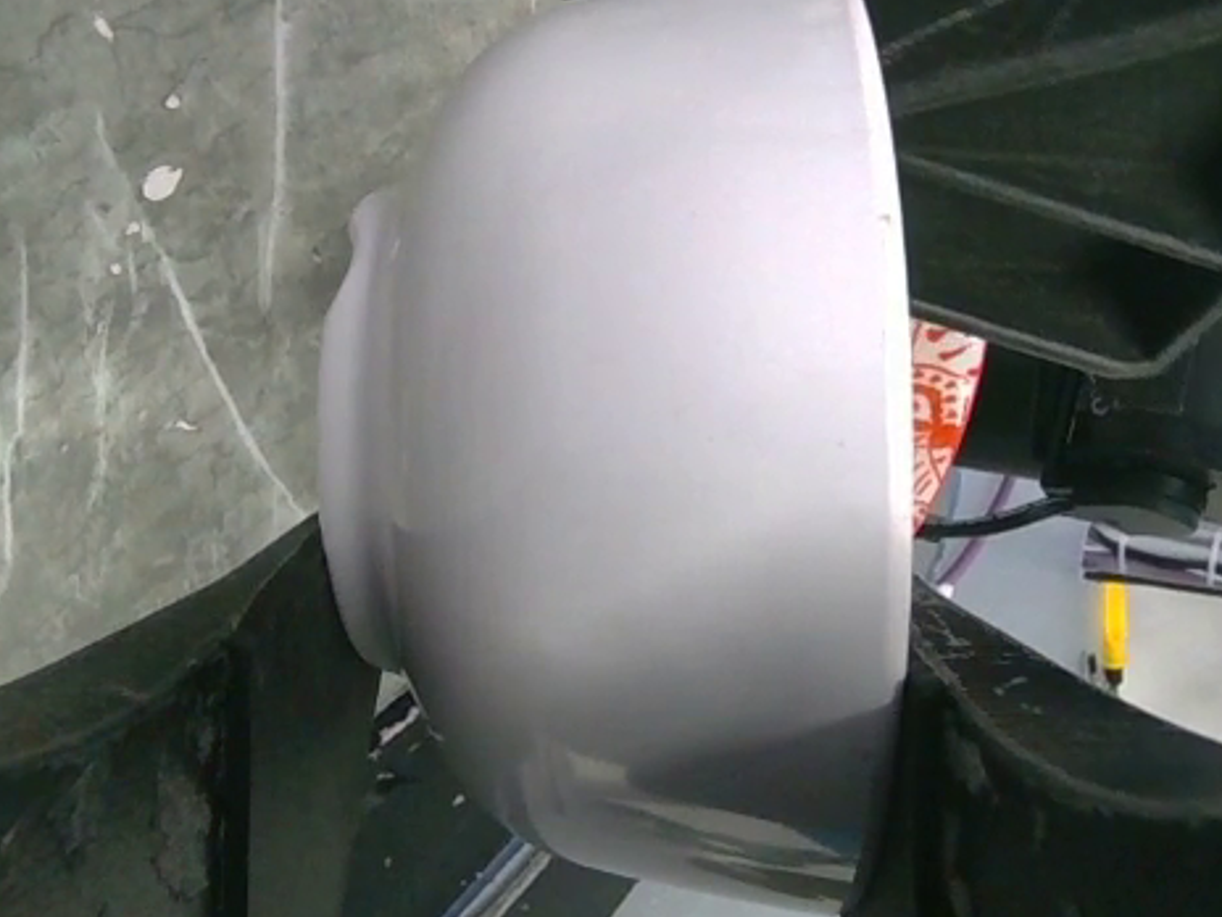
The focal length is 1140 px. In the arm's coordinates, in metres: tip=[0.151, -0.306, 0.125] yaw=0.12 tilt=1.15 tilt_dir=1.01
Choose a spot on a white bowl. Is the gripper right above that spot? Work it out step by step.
White bowl: pixel (614, 407)
Where the gripper would land: (129, 439)
Gap right in the picture: about -0.046 m (measured parallel to the ground, though from here the point appears right of the landing spot)
Gap up in the picture: about 0.022 m
Picture right, in the arm's axes = (cos(yaw), sin(yaw)) = (cos(0.12), sin(0.12)) = (0.993, 0.120)
Picture up, in the arm's axes = (-sin(yaw), cos(yaw)) = (-0.120, 0.993)
Move = gap right * picture right + gap up * picture up = -0.046 * (0.993, 0.120) + 0.022 * (-0.120, 0.993) = (-0.048, 0.016) m
New position = tip + move = (0.151, -0.306) + (-0.048, 0.016) = (0.103, -0.290) m
Distance to move = sqrt((-0.048)^2 + 0.016^2) = 0.051 m
Lined up (within 0.02 m)? 0.051 >= 0.02, so no
